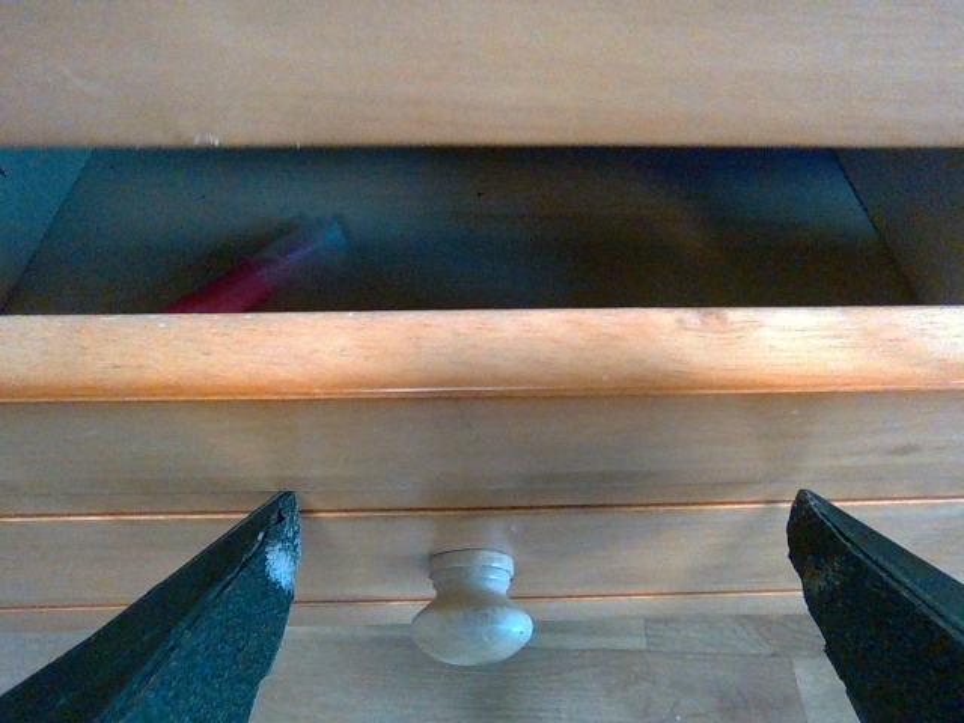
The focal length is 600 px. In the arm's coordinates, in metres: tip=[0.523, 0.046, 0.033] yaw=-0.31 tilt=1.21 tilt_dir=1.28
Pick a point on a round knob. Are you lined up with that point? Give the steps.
Round knob: at (470, 625)
Going straight down, the gripper lands at: (530, 503)
Offset right in the picture ≈ -0.011 m
Offset up in the picture ≈ -0.013 m
Picture right, in the arm's axes = (cos(yaw), sin(yaw)) = (cos(-0.31), sin(-0.31)) = (0.952, -0.305)
Picture up, in the arm's axes = (-sin(yaw), cos(yaw)) = (0.305, 0.952)
Move = offset right × picture right + offset up × picture up = -0.011 × (0.952, -0.305) + (-0.013) × (0.305, 0.952) = (-0.014, -0.009) m
New position = tip + move = (0.523, 0.046) + (-0.014, -0.009) = (0.509, 0.037) m
Distance to move = √((-0.014)² + (-0.009)²) = 0.017 m
Lined up (within 0.02 m)? 0.017 < 0.02, so yes
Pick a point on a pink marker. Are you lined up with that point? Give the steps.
Pink marker: at (219, 300)
Going straight down, the gripper lands at: (530, 503)
Offset right in the picture ≈ -0.102 m
Offset up in the picture ≈ 0.102 m
Picture right, in the arm's axes = (cos(yaw), sin(yaw)) = (cos(-0.31), sin(-0.31)) = (0.952, -0.305)
Picture up, in the arm's axes = (-sin(yaw), cos(yaw)) = (0.305, 0.952)
Move = offset right × picture right + offset up × picture up = -0.102 × (0.952, -0.305) + 0.102 × (0.305, 0.952) = (-0.066, 0.128) m
New position = tip + move = (0.523, 0.046) + (-0.066, 0.128) = (0.457, 0.174) m
Distance to move = √((-0.066)² + 0.128²) = 0.144 m
Lined up (within 0.02 m)? 0.144 ≥ 0.02, so no
